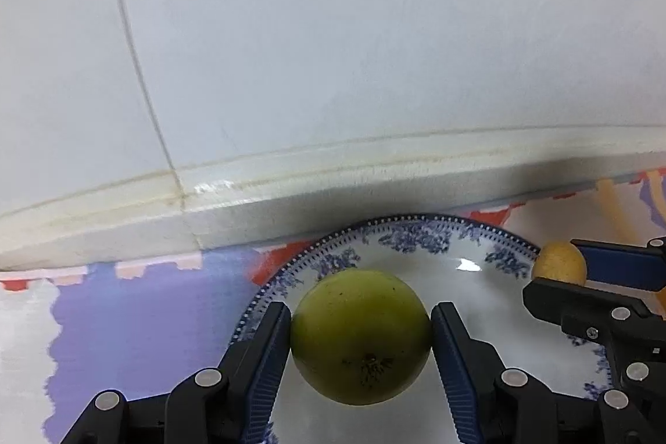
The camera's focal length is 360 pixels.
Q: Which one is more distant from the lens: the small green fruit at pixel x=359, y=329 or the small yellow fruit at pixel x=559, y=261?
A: The small yellow fruit.
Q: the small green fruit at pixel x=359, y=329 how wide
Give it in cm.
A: 4.4 centimeters.
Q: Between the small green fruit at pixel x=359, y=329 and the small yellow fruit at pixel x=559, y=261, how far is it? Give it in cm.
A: 9.2 centimeters.
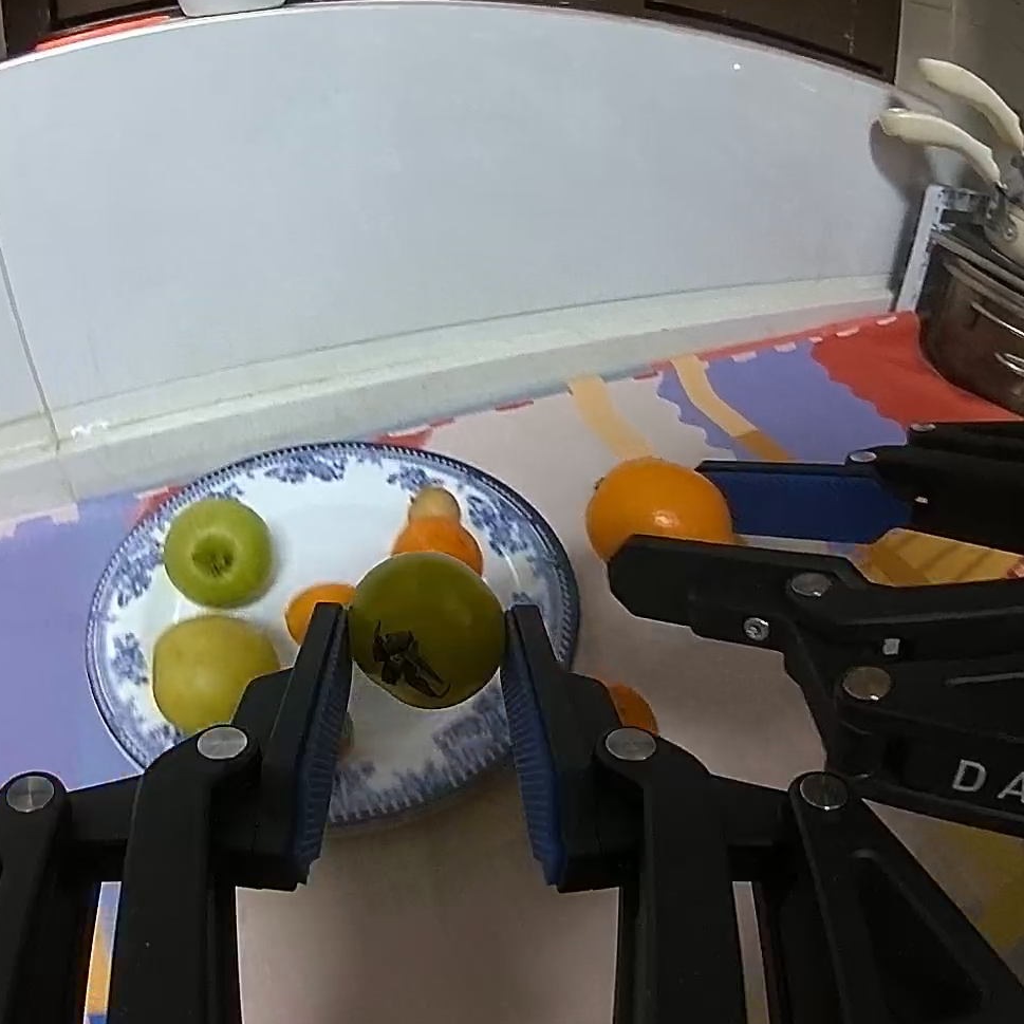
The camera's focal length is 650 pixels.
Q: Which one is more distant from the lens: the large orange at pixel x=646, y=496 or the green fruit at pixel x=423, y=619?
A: The large orange.
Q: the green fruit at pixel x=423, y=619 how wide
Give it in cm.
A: 2.8 centimeters.
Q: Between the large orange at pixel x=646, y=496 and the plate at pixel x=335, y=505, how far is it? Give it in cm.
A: 22.2 centimeters.
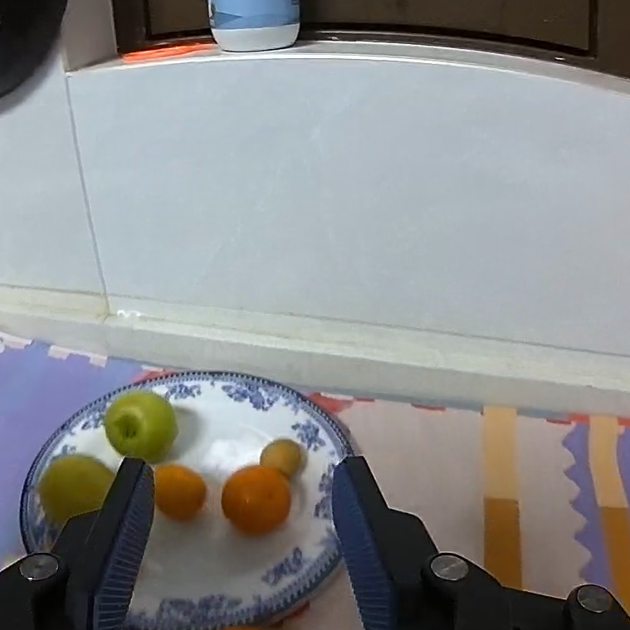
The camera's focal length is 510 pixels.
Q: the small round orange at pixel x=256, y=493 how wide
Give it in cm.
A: 3.9 centimeters.
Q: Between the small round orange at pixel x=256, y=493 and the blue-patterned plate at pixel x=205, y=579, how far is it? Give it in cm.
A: 5.8 centimeters.
